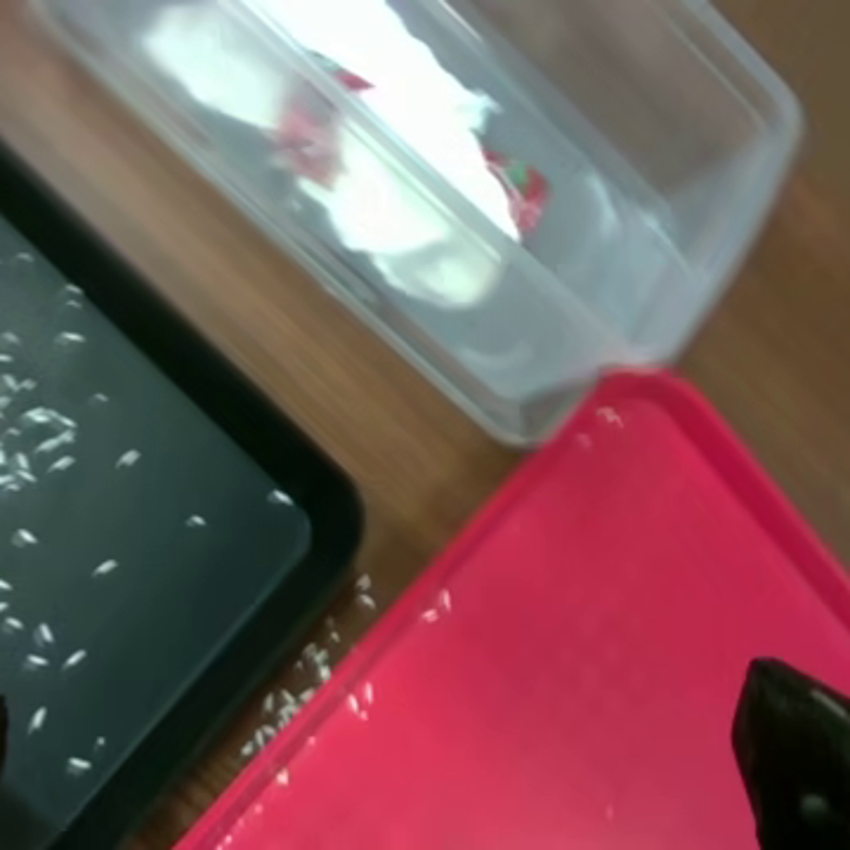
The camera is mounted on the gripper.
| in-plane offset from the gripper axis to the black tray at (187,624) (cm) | left 7.1, down 13.2 |
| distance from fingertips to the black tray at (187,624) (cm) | 22.5 |
